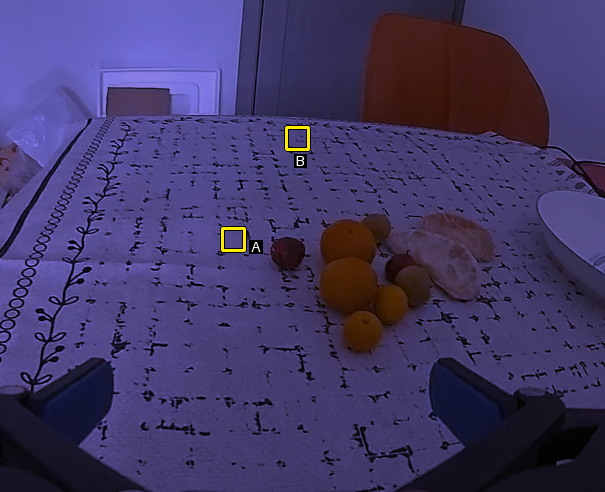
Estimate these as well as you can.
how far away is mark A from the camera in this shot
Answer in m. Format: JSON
{"result_m": 0.378}
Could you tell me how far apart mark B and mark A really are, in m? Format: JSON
{"result_m": 0.252}
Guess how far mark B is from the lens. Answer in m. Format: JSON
{"result_m": 0.591}
